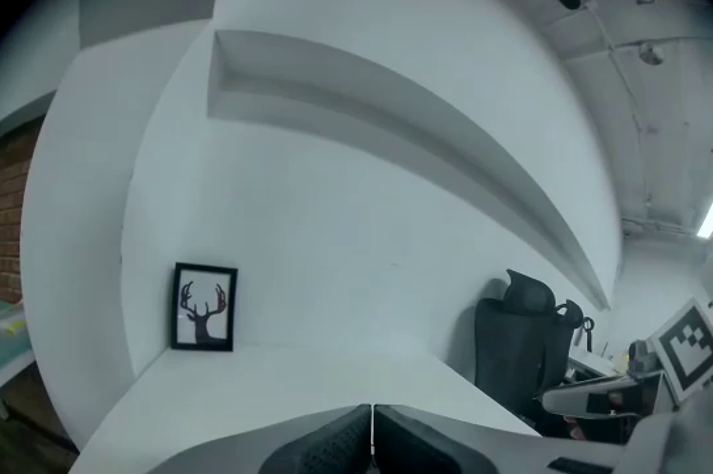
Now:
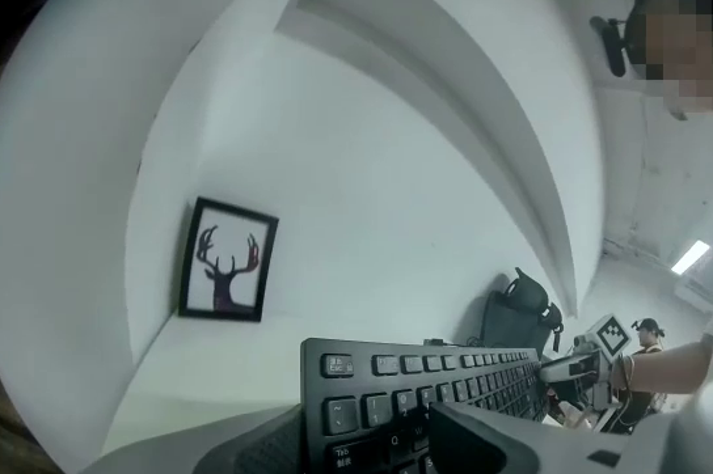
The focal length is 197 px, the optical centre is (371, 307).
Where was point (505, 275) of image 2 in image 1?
[499, 280]
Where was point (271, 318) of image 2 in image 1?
[243, 347]
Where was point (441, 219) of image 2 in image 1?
[396, 236]
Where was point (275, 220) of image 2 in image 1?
[235, 270]
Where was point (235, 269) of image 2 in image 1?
[209, 311]
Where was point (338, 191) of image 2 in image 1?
[283, 235]
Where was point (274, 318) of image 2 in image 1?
[245, 347]
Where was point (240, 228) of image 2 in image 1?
[209, 280]
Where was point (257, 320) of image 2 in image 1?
[230, 349]
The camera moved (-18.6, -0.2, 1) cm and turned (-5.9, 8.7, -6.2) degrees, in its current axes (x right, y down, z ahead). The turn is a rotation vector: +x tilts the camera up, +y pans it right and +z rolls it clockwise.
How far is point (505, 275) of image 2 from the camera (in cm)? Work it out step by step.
Same point in image 1: (499, 280)
Lens distortion: too large to triangulate
Estimated depth ≈ 84.7 cm
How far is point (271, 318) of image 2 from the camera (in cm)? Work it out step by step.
Same point in image 1: (243, 347)
Lens distortion: too large to triangulate
Estimated depth ≈ 39.6 cm
